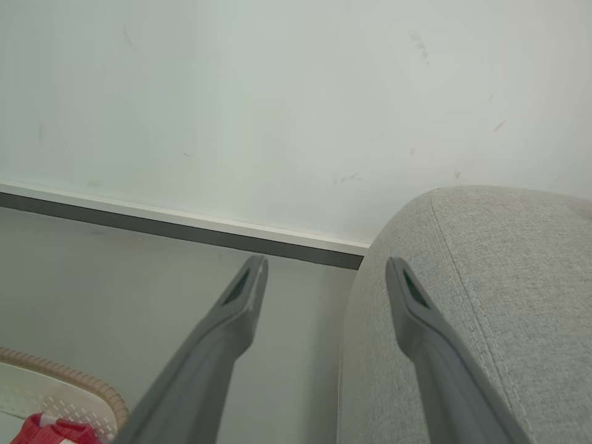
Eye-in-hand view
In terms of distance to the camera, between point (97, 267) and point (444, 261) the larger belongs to point (97, 267).
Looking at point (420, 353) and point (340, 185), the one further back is point (340, 185).
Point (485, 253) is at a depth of 18.4 cm.
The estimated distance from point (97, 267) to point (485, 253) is 62.6 cm.
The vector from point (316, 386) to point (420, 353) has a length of 41.4 cm.
